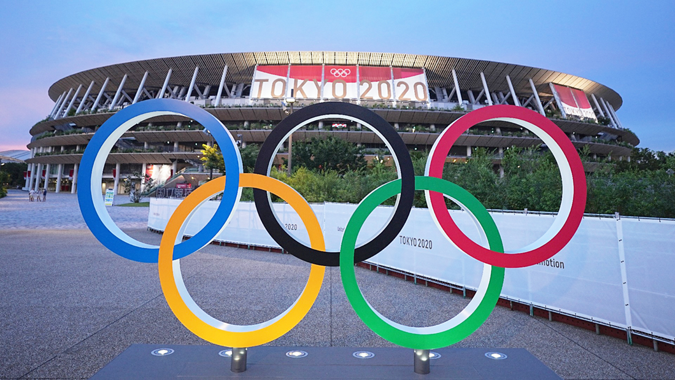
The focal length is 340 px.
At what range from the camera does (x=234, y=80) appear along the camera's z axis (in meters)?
48.7

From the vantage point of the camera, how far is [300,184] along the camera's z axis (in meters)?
15.9

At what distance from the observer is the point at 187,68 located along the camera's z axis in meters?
46.4

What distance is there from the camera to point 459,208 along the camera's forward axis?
994 cm

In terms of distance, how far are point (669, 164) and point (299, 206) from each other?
30.9 feet

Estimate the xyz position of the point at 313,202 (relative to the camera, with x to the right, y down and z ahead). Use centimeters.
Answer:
(-102, 53, 1458)

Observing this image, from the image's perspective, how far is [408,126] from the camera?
43.9 meters

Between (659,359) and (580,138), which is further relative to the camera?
(580,138)

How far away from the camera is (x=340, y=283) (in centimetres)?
755

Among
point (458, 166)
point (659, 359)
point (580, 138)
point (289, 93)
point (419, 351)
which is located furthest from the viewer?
point (580, 138)

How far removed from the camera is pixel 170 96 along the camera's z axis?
49.8 metres

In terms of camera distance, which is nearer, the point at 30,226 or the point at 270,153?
the point at 270,153

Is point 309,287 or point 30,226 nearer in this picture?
point 309,287

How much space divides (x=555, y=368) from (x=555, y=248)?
1.40 m

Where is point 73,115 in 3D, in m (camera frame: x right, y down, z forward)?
(-37.18, -10.45, 47.47)

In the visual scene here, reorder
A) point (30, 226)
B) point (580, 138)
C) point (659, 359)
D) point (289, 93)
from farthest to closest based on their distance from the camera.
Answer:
point (580, 138), point (289, 93), point (30, 226), point (659, 359)

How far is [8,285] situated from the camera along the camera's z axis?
6676 mm

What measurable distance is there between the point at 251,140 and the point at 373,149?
15748 millimetres

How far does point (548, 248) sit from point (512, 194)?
730 cm

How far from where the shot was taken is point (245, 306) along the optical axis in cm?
580

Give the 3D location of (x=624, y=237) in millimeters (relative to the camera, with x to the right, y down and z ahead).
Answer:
(3933, 646, 4613)

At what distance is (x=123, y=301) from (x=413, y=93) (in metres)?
40.8

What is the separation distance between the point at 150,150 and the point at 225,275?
147 ft
